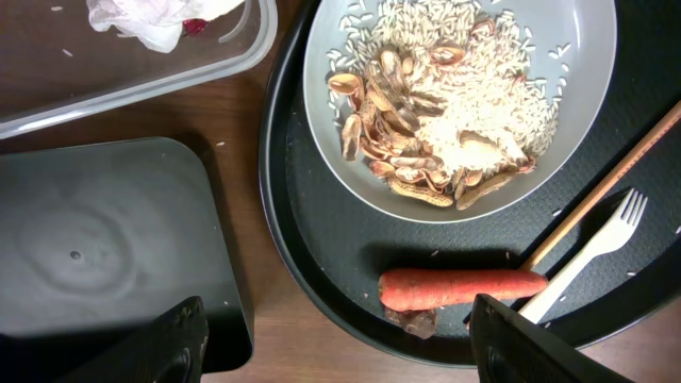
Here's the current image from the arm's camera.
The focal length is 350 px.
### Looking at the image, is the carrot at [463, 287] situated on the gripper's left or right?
Right for the carrot at [463, 287].

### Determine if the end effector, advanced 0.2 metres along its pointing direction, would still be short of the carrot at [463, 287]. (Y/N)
N

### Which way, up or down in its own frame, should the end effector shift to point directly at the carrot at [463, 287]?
It's down.

